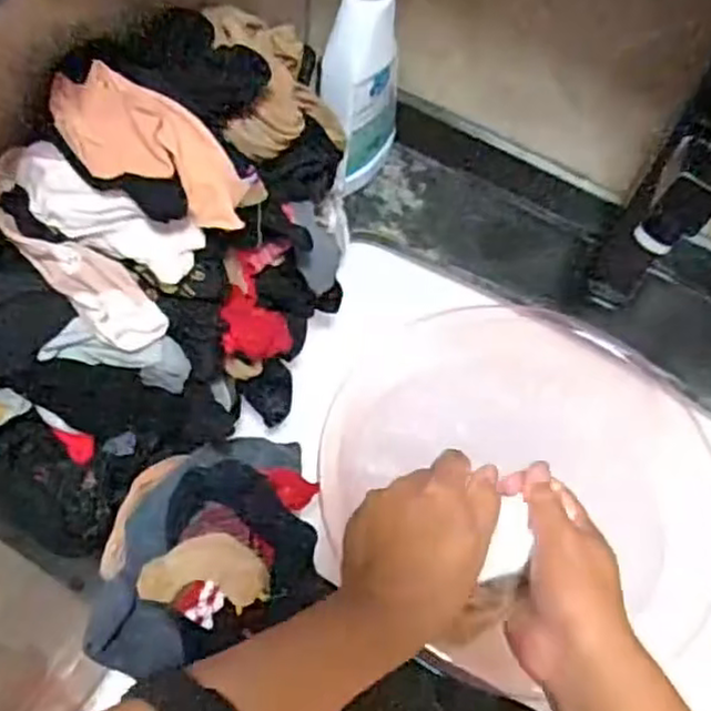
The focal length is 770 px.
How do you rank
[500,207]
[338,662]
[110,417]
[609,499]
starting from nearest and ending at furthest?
1. [338,662]
2. [110,417]
3. [609,499]
4. [500,207]

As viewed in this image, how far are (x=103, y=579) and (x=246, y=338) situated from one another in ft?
0.646

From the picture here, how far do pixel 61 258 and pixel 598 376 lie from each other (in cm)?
45.7

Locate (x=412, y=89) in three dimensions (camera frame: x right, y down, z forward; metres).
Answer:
(0.051, -0.243, 0.714)

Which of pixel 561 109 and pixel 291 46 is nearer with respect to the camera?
pixel 291 46

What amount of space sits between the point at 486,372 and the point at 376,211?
182 mm

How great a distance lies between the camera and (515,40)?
64.5 centimetres

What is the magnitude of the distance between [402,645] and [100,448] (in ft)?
0.799

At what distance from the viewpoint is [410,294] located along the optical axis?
73.2cm

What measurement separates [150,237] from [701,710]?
0.523 metres

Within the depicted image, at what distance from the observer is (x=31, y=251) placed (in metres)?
0.452

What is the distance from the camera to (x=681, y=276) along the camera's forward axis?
2.246ft

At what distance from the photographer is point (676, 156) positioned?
22.90 inches

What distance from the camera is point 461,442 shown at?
0.687m

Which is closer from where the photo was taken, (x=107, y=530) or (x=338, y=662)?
(x=338, y=662)

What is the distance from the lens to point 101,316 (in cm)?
44.7

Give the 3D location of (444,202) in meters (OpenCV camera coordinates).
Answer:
(0.084, -0.145, 0.741)

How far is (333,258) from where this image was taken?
0.599 metres

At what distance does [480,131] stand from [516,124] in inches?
1.40

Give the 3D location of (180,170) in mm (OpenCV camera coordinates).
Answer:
(-100, -106, 438)

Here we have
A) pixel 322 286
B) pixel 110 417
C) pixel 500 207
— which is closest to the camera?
pixel 110 417

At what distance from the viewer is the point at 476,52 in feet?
2.189

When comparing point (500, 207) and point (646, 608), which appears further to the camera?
point (500, 207)
